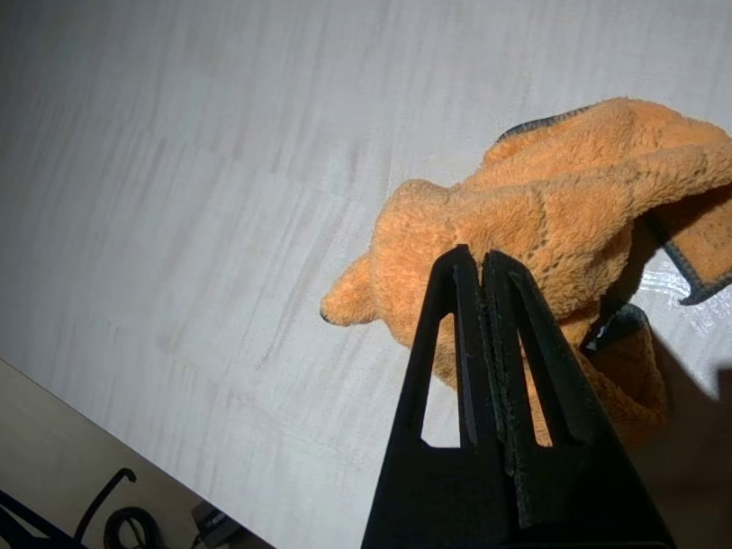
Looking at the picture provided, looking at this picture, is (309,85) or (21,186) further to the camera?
(21,186)

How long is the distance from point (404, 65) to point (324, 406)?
0.627 feet

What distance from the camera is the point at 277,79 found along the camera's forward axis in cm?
36.3

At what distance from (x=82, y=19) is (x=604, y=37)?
39.0cm

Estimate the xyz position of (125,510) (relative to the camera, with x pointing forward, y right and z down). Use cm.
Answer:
(149.6, -58.8, 58.6)

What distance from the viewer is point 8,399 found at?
168.6 centimetres

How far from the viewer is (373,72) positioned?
1.076 ft

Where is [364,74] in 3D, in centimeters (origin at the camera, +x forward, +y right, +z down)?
(33.1, 0.0, -11.2)

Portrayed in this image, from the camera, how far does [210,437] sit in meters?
0.364

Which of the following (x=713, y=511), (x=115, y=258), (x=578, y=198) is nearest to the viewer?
(x=578, y=198)

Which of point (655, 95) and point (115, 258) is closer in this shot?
point (655, 95)

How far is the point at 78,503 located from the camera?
1.563 metres

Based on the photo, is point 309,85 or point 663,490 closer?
point 663,490

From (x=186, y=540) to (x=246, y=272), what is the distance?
4.023ft

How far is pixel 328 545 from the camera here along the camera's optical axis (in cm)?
31.3

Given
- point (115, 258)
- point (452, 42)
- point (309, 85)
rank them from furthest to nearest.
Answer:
point (115, 258)
point (309, 85)
point (452, 42)

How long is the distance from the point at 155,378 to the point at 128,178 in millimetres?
140

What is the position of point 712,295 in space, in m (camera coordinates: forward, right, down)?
(0.228, 0.146, 0.009)

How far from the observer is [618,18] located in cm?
26.0

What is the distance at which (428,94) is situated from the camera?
30.8 cm

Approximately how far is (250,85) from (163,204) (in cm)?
9.9

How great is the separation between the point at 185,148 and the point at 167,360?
13.8cm

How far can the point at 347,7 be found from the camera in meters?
0.341
